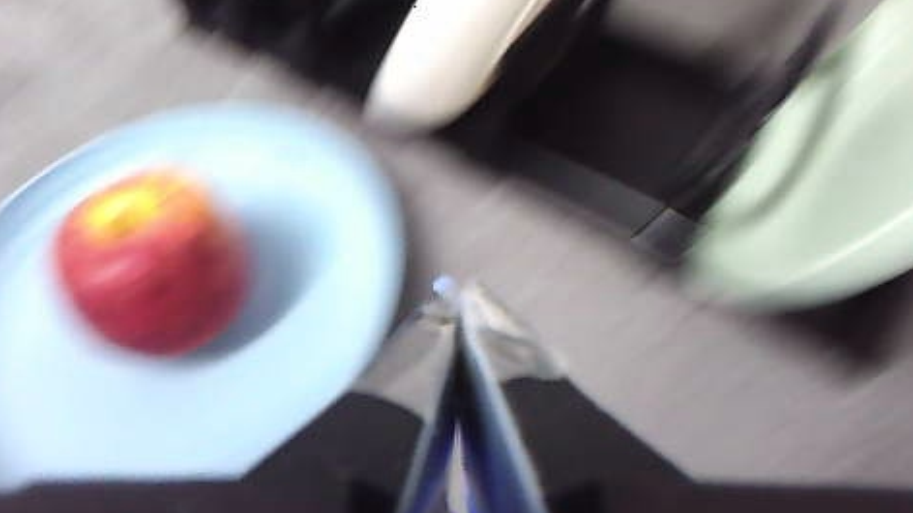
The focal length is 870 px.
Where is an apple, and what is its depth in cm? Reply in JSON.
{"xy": [149, 258], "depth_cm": 32.3}
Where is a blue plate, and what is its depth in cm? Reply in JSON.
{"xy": [300, 264], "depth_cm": 39.4}
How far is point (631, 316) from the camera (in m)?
0.365
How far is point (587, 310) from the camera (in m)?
0.370
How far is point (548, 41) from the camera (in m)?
0.438
